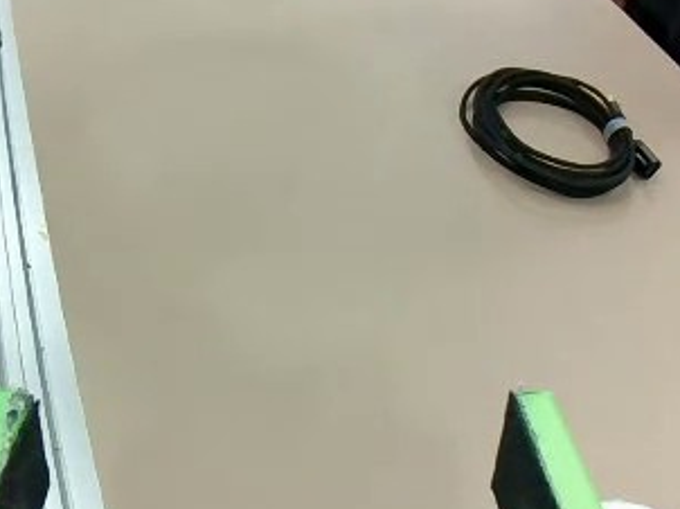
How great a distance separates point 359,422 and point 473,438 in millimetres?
61

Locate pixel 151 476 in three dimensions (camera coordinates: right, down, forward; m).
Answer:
(-0.086, 0.104, 0.363)

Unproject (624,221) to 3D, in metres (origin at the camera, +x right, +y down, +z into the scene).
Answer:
(0.203, -0.023, 0.556)

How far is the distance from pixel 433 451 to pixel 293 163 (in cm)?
22.1

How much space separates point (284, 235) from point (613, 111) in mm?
305

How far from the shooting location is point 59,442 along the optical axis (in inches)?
20.39

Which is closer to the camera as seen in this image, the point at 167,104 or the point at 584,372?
the point at 584,372

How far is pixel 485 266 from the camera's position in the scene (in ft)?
1.637

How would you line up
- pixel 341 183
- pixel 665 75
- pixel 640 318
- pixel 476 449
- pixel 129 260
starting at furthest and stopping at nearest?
pixel 665 75 > pixel 341 183 > pixel 640 318 > pixel 129 260 > pixel 476 449

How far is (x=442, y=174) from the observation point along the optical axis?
553mm

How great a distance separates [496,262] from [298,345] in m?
0.146

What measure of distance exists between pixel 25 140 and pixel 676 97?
0.603 m

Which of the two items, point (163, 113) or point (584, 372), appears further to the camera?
point (163, 113)

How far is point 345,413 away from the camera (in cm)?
40.8

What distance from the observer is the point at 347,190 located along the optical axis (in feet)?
1.721

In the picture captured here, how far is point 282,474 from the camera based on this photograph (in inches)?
14.86

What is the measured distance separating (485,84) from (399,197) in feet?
0.483

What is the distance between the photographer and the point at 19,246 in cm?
62.8

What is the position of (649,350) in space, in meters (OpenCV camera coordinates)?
(0.191, 0.057, 0.475)

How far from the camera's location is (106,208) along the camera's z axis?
477 mm

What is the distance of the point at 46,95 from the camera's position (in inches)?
21.37

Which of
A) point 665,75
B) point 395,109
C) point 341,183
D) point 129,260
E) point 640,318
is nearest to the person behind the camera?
point 129,260
